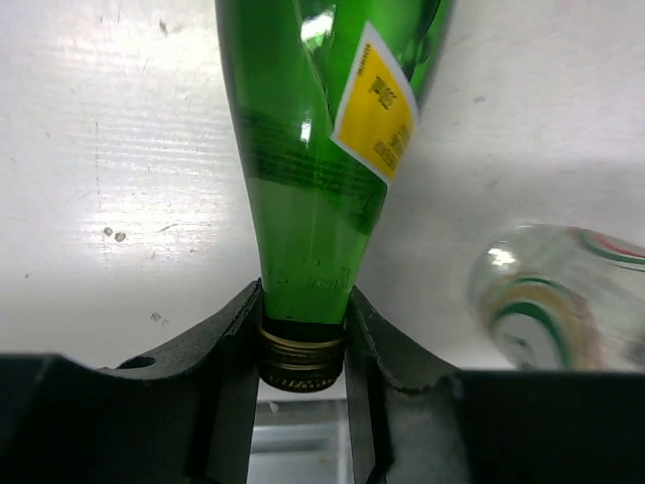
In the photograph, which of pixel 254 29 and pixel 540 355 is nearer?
pixel 254 29

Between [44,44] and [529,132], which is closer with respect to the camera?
[44,44]

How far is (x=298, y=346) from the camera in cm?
11.7

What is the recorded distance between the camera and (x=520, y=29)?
159mm

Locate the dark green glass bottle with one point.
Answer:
(302, 182)

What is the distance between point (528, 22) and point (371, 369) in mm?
161

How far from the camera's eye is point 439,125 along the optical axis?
167 mm

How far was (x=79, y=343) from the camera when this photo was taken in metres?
0.177

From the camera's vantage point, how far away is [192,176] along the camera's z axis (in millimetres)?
162

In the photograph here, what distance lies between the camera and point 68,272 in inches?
6.60

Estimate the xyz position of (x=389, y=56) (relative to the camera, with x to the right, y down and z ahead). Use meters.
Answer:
(0.016, -0.043, 0.091)

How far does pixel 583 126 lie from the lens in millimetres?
173

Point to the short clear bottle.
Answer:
[554, 292]

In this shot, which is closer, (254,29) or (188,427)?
(188,427)

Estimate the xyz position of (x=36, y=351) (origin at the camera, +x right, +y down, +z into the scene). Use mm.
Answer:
(-128, 48, 176)

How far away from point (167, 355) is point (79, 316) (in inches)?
4.80

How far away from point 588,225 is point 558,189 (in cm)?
2.6

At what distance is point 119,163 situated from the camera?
158mm

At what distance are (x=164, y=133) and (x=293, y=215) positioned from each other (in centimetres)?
8.4
